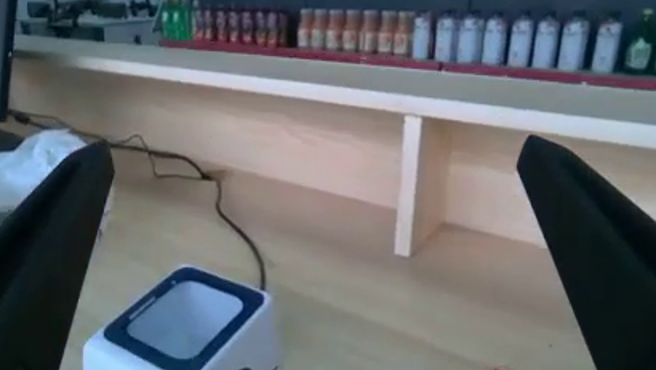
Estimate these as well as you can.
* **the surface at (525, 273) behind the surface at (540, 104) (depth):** 7.1 cm
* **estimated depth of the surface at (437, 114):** 48.9 cm
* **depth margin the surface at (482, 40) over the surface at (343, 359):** 143.0 cm
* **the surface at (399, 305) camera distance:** 48.4 cm
